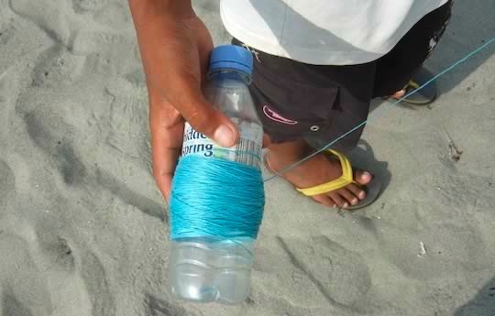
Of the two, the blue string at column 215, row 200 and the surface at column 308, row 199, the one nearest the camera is the blue string at column 215, row 200.
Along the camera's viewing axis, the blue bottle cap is 50 cm out.
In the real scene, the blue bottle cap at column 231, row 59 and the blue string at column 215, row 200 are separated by 10 cm, point to point.
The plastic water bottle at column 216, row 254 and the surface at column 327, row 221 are 24 cm apart.
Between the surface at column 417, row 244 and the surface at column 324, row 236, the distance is 9 cm.
